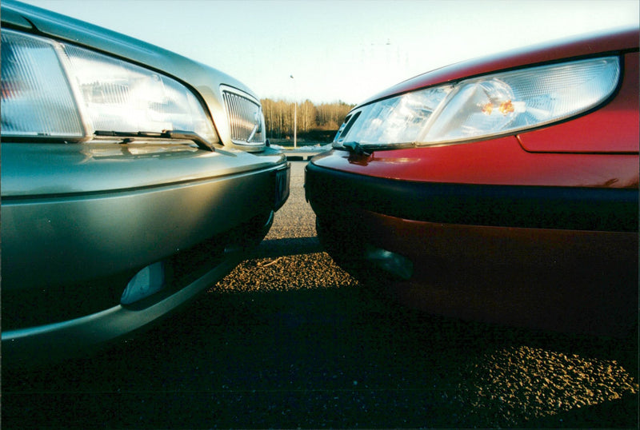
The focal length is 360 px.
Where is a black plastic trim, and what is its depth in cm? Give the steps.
Pixel: (475, 201)
Edges: (307, 189), (636, 213)
Apparent size = sqrt((636 - 307)**2 + (213 - 189)**2) = 330 px
Physical size ~ 63.4 cm
Depth = focal length * physical size / apparent size = 360 * 63.4 / 330 = 69.2 cm
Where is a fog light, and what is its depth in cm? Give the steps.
Pixel: (390, 262)
Edges: (365, 251), (413, 272)
Apparent size = sqrt((413 - 365)**2 + (272 - 251)**2) = 52 px
Physical size ~ 11.9 cm
Depth = focal length * physical size / apparent size = 360 * 11.9 / 52 = 82.4 cm
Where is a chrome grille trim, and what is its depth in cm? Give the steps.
Pixel: (244, 117)
Edges: (230, 87), (256, 145)
Apparent size = sqrt((256 - 230)**2 + (145 - 87)**2) = 64 px
Physical size ~ 22.0 cm
Depth = focal length * physical size / apparent size = 360 * 22.0 / 64 = 123.8 cm
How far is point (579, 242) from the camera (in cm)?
66.1
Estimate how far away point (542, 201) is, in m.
0.667
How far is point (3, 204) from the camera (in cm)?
55.9
